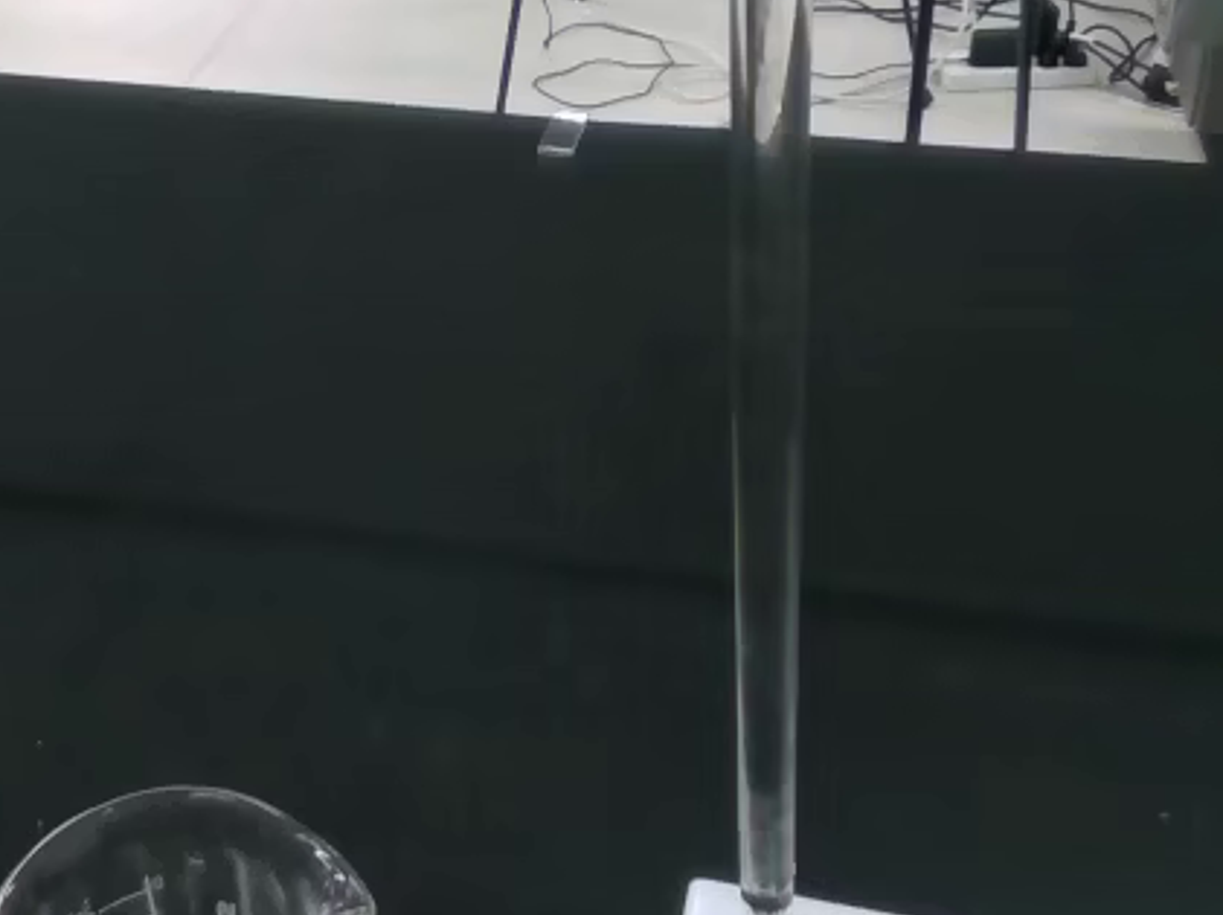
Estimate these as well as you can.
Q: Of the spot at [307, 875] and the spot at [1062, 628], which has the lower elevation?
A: The spot at [1062, 628].
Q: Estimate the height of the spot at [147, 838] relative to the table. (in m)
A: Approx. 0.087 metres.
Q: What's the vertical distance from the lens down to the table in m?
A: Approx. 0.385 metres.
